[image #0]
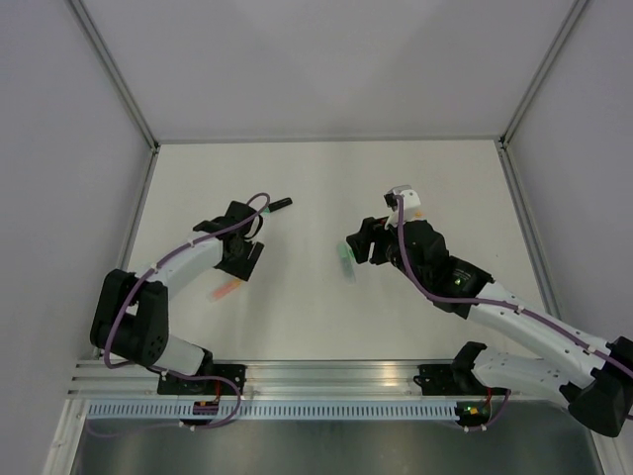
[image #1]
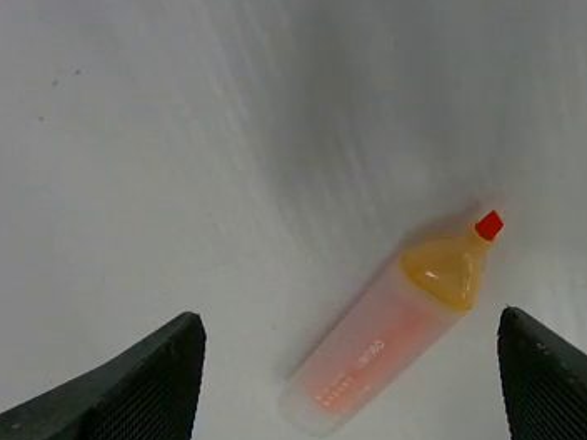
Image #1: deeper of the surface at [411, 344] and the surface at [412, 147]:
surface at [411, 344]
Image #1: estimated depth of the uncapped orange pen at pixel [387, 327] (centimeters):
18.7
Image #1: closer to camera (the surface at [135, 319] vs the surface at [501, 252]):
surface at [501, 252]
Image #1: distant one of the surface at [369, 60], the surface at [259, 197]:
surface at [259, 197]
